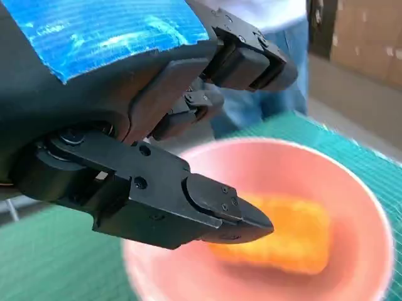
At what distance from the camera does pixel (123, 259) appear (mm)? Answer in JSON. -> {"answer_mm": 284}
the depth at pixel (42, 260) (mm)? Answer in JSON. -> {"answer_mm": 300}
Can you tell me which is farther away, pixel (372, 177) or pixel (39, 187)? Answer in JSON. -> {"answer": "pixel (372, 177)"}
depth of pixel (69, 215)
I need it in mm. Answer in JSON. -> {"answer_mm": 355}
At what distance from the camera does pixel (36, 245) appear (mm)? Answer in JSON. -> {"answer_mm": 319}
